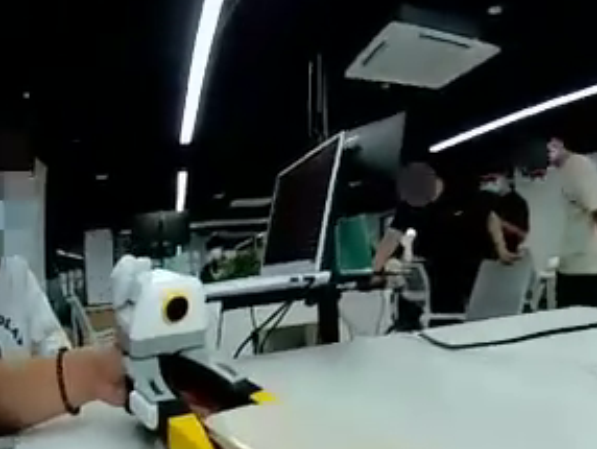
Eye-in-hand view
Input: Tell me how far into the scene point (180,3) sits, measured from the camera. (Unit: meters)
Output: 2.85
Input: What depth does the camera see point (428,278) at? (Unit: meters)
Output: 2.58
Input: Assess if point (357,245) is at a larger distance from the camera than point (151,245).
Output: no
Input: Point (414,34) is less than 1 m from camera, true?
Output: no
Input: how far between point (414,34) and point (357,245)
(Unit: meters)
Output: 1.90
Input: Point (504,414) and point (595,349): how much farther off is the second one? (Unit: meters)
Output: 0.17
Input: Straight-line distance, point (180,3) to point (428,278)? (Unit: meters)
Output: 2.62
